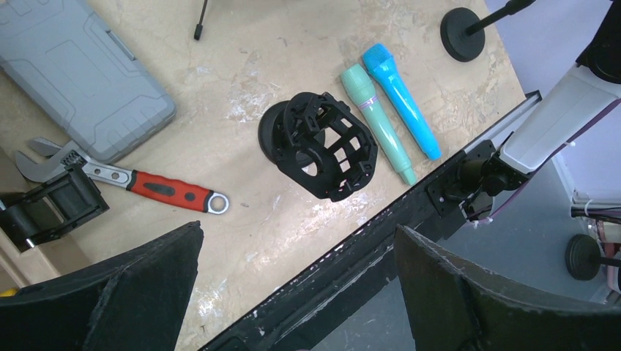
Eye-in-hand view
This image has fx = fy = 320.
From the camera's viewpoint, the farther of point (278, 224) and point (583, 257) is point (583, 257).
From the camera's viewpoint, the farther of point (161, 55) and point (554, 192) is point (554, 192).
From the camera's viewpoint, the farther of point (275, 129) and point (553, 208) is point (553, 208).
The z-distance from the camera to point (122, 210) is 16.6 inches.
